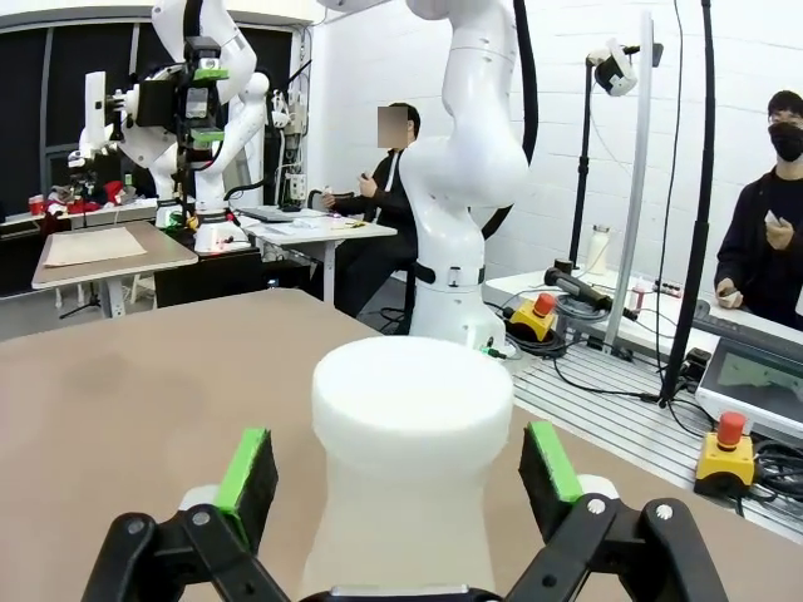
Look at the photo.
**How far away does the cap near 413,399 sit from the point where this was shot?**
Roughly 100 mm.

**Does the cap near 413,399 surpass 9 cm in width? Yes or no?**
No

